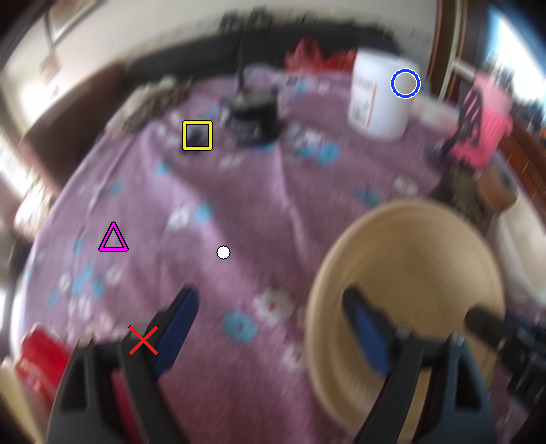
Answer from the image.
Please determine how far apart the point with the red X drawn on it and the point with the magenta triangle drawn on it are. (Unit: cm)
approx. 16.9 centimetres

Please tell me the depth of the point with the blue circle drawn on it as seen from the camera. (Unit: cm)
approx. 15.3 centimetres

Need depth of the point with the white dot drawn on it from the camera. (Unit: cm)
approx. 15.5 centimetres

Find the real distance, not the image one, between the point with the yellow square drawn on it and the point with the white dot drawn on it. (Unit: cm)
approx. 16.3 centimetres

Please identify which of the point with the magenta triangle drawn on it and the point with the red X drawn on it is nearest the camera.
the point with the red X drawn on it

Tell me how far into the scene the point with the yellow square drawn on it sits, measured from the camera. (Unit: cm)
approx. 22.8 centimetres

